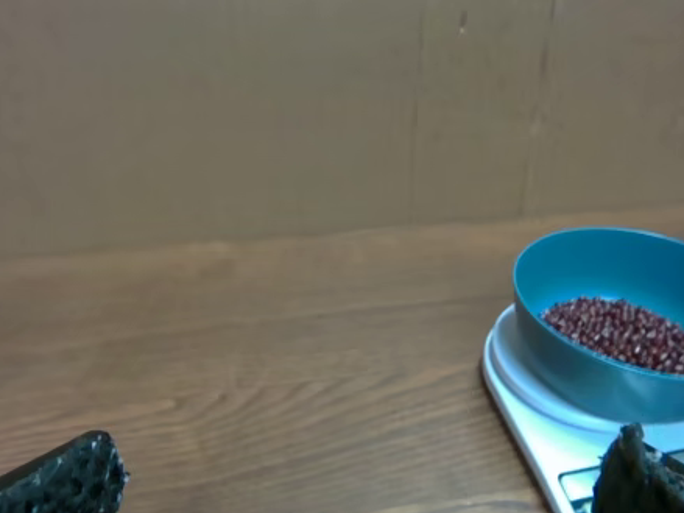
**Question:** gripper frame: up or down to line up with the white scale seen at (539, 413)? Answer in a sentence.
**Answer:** For pointing at the white scale seen at (539, 413), the required vertical shift in the end effector's frame is down.

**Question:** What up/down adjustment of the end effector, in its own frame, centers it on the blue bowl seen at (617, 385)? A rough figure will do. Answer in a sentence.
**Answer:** In the gripper frame, the vertical correction needed to align with the blue bowl seen at (617, 385) is 111 millimetres down.

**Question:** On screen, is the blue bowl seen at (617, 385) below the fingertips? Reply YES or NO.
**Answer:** NO.

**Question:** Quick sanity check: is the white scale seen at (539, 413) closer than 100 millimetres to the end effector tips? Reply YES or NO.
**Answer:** NO

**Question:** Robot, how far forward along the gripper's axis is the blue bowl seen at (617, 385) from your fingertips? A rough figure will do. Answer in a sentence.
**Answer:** Ignoring sideways offset, the blue bowl seen at (617, 385) is ahead of the fingertips along the tool axis by 166 millimetres.

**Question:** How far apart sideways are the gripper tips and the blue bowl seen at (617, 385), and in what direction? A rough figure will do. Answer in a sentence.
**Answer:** Taken left-right from the claw, the blue bowl seen at (617, 385) is located 144 millimetres right.

